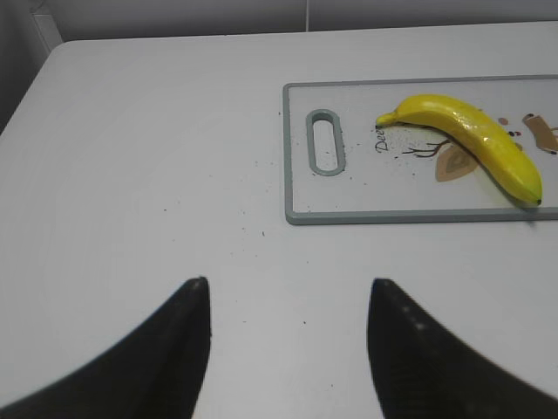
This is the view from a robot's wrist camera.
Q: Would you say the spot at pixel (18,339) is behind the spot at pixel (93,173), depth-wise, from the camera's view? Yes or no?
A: no
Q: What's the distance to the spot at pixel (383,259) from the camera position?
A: approx. 394 mm
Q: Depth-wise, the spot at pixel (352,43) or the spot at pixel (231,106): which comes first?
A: the spot at pixel (231,106)
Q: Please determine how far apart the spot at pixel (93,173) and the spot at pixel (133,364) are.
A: approx. 445 mm
